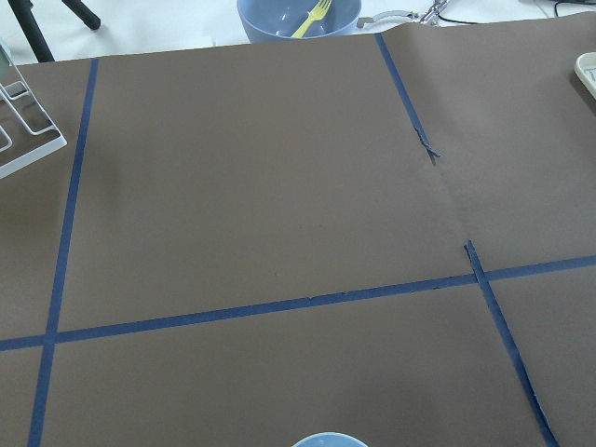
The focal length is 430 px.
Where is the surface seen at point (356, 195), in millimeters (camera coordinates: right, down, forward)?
(63, -33, 470)

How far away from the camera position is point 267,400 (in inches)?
14.01

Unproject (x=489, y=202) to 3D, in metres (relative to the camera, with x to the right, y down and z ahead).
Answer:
(0.205, -0.025, 0.465)

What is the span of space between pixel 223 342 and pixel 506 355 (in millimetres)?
247

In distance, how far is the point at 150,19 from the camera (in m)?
0.81

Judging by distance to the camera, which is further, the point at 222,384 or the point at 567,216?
the point at 567,216

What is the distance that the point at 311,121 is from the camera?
0.53m

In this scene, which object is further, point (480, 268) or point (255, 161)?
point (255, 161)

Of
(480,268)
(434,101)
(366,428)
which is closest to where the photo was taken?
(366,428)

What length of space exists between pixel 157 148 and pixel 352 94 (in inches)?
9.90

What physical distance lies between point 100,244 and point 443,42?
0.53m

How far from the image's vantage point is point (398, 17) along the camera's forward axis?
0.82m

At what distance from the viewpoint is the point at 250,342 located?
0.38 metres

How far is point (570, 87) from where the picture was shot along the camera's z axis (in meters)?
0.57

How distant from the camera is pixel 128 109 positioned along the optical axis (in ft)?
1.77

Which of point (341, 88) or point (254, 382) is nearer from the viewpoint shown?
point (254, 382)

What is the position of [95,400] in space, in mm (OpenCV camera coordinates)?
(-166, 144, 354)

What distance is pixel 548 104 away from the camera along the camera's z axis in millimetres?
548

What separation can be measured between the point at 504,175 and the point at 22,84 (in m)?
0.60

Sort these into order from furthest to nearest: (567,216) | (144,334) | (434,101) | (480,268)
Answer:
1. (434,101)
2. (567,216)
3. (480,268)
4. (144,334)

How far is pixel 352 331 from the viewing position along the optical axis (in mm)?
388

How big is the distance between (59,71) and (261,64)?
270 millimetres

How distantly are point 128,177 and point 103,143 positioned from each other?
2.51 inches
